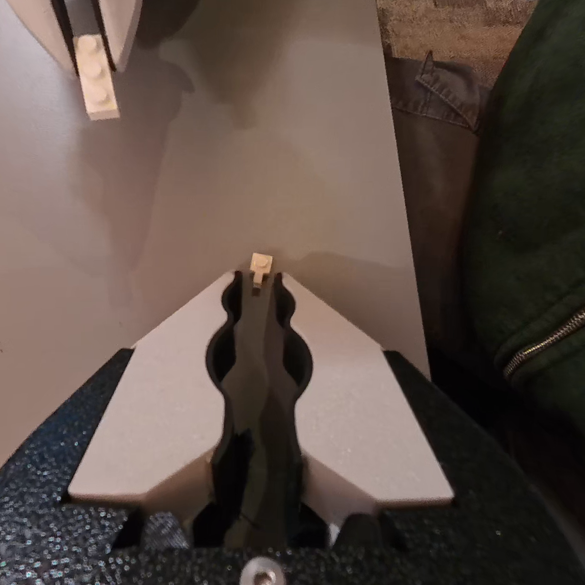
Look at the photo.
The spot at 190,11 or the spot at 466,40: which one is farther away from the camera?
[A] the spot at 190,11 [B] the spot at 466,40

[B]

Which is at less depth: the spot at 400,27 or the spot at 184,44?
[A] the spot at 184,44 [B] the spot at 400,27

[A]

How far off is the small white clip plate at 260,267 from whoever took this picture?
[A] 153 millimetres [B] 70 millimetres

[A]

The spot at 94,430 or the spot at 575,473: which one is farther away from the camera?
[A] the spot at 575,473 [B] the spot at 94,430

[A]

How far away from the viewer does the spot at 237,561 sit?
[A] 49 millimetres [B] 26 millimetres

[A]

